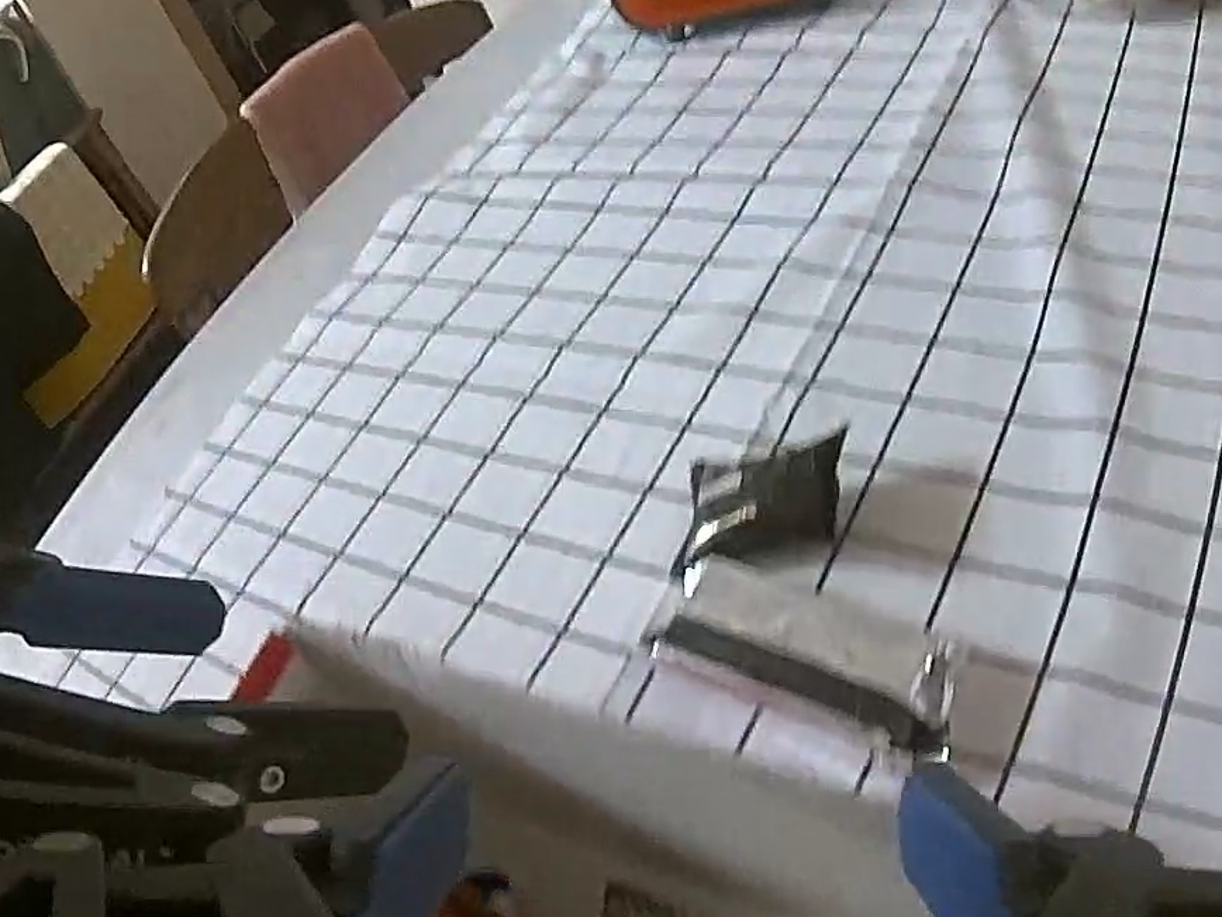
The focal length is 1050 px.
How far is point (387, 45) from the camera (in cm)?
92.5
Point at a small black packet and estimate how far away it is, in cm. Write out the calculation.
Location: (769, 496)
Endpoints: (750, 455), (774, 555)
Apparent size = √((774 - 750)² + (555 - 455)²) = 103 px
Real size ≈ 4.1 cm
Distance from the camera = focal length × real size / apparent size = 1050 × 4.1 / 103 = 41.8 cm
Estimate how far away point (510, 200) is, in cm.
66.6
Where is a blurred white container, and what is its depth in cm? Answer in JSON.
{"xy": [486, 702], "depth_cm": 29.4}
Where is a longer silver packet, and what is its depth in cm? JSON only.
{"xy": [811, 645], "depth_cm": 37.2}
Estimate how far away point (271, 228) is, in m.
0.921
